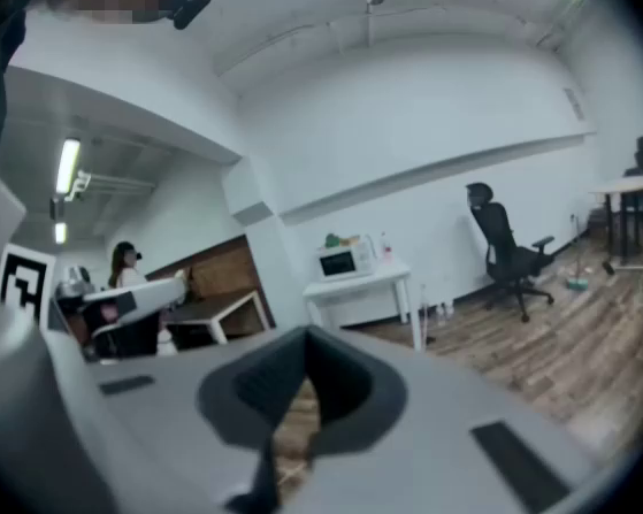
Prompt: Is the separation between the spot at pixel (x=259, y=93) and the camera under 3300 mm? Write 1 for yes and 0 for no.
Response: 1

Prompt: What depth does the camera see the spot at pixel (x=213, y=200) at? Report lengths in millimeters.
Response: Roughly 1873 mm.

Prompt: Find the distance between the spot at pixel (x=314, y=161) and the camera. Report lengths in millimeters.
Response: Roughly 1533 mm.

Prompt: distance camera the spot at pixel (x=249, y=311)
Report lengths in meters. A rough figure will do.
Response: Roughly 2.19 m.

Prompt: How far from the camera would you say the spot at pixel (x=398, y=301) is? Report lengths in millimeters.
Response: Roughly 1742 mm.

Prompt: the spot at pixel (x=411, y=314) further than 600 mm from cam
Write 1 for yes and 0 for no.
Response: 1

